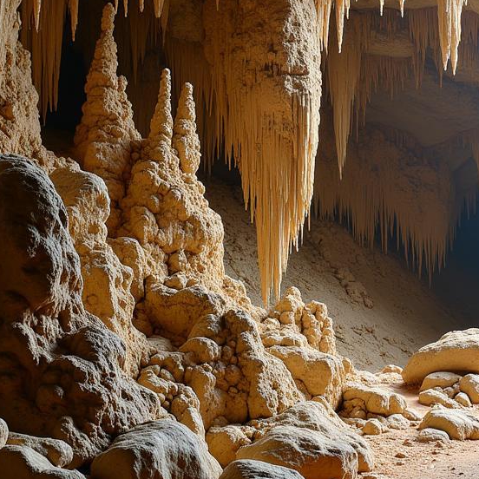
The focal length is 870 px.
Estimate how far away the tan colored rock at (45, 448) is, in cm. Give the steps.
Edge pixels: (9, 432), (73, 460)
Real span ≈ 40.3 cm
Span in pixels = √((73 − 9)² + (460 − 432)²) = 70 px
Depth = focal length × real span / span in pixels = 870 × 40.3 / 70 = 500.9 cm
